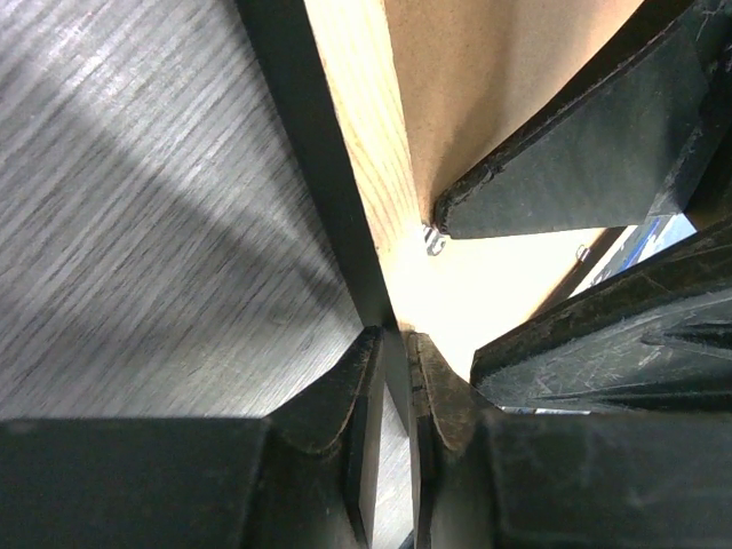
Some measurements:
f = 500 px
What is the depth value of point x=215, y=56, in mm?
About 86mm from the camera.
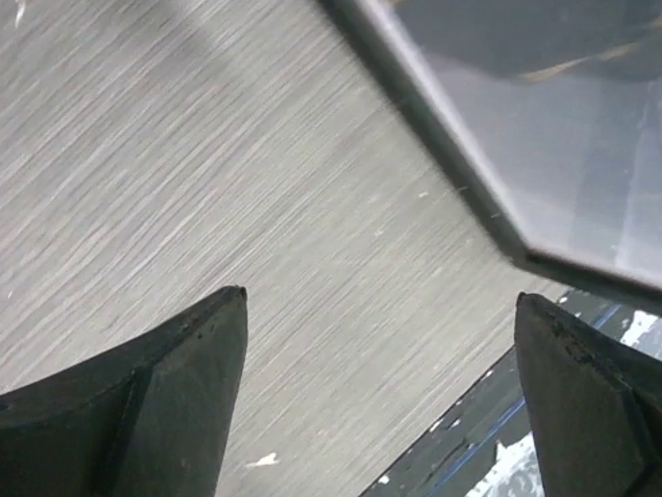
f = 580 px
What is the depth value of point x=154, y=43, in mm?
About 243mm from the camera.
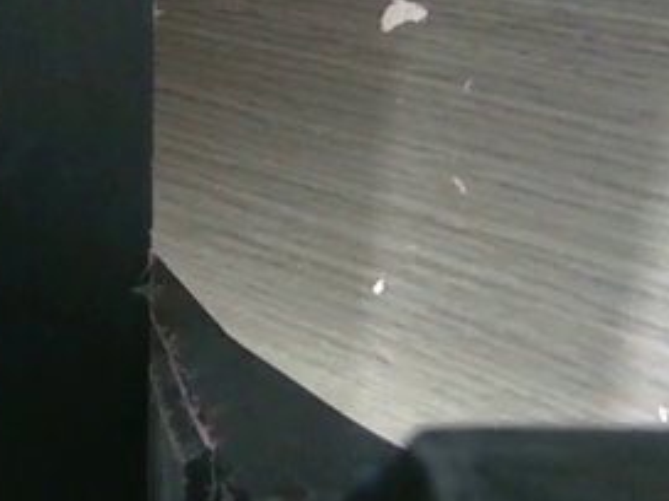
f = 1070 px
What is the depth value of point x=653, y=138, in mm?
About 214mm from the camera.
